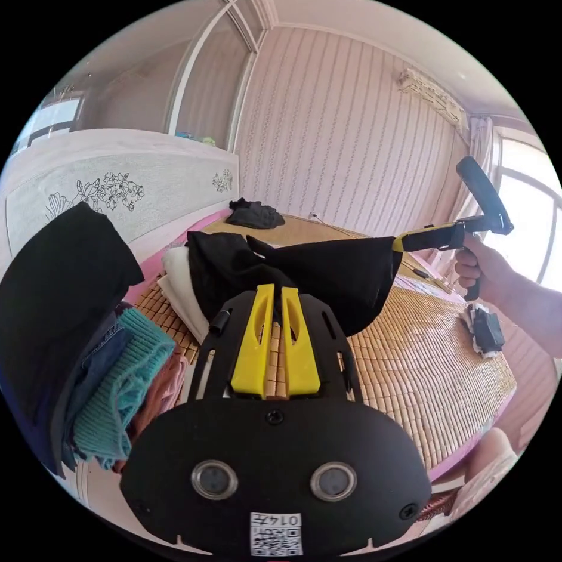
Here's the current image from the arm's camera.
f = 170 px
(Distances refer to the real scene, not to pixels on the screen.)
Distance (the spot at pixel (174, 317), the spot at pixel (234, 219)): 37.7 inches.
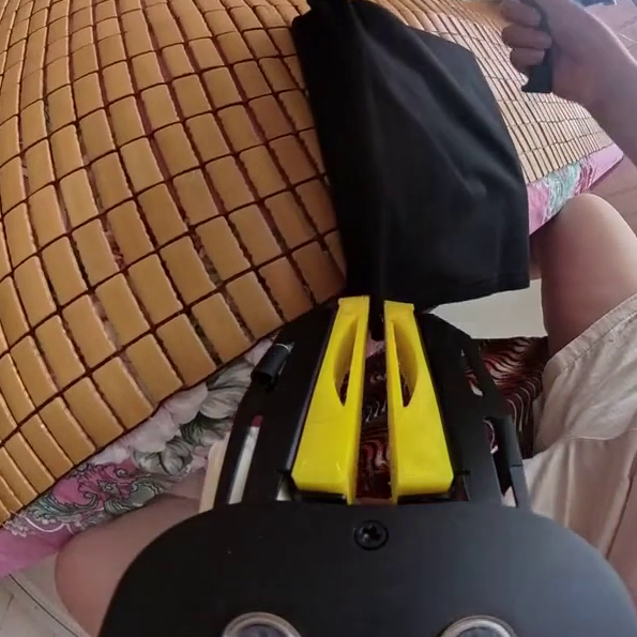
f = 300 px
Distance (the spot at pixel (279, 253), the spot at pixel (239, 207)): 1.6 inches.
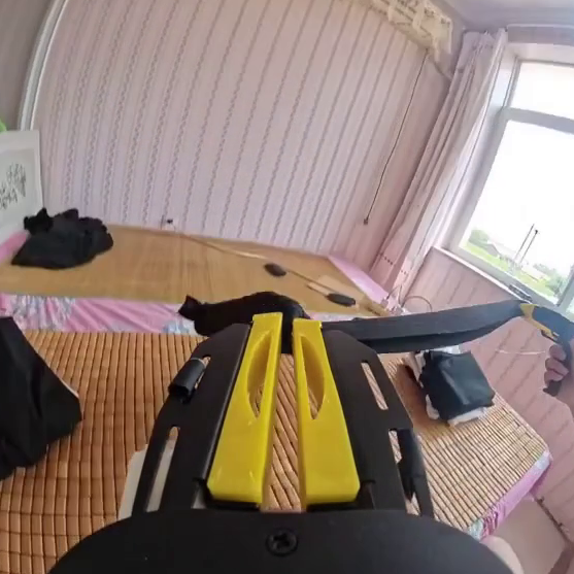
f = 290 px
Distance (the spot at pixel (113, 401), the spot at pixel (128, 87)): 71.3 inches.
